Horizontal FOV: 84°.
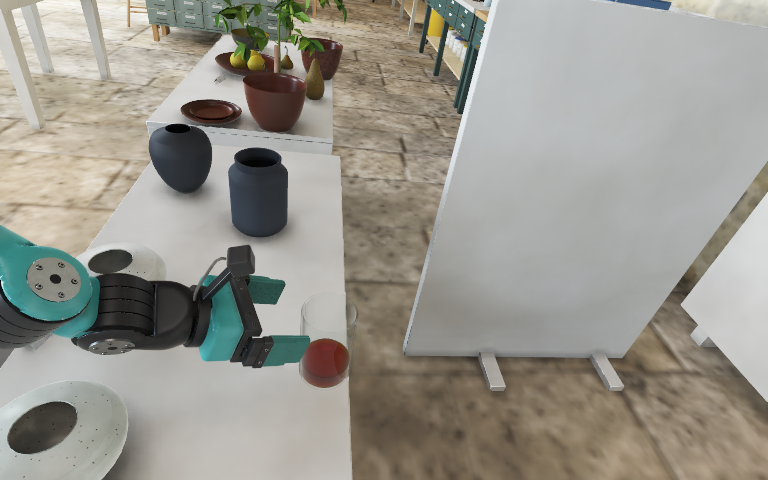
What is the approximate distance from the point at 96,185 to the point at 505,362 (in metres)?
2.274

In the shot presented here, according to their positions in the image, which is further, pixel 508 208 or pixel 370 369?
pixel 370 369

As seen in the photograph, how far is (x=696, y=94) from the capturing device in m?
1.148

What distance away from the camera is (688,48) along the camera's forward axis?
1.072 metres

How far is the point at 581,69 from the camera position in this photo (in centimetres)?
107.7

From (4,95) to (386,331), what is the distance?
3.285m

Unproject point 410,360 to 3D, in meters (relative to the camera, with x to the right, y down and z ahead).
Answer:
(0.104, 0.473, 1.686)

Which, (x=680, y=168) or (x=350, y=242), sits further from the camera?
(x=350, y=242)

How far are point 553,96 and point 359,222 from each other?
143.8 centimetres

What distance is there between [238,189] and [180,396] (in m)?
0.399

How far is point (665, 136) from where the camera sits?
1.217 m

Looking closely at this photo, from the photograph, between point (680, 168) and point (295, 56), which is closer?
point (680, 168)

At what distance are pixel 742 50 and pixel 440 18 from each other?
5.663m

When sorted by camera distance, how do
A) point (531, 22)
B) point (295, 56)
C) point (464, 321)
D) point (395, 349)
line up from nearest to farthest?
point (531, 22) → point (464, 321) → point (395, 349) → point (295, 56)

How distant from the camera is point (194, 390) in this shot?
2.023ft

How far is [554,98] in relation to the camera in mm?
1116

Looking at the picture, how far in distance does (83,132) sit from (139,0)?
14.639 ft

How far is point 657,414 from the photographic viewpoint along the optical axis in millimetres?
1649

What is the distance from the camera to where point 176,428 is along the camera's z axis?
570 millimetres

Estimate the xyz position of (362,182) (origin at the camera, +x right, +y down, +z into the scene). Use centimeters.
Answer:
(-13.9, -37.1, 277.2)

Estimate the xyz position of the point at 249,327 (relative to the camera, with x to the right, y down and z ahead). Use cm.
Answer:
(-14.9, 9.7, 47.6)

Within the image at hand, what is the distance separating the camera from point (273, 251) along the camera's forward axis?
2.913ft

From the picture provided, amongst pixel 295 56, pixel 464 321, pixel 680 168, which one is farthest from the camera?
pixel 295 56
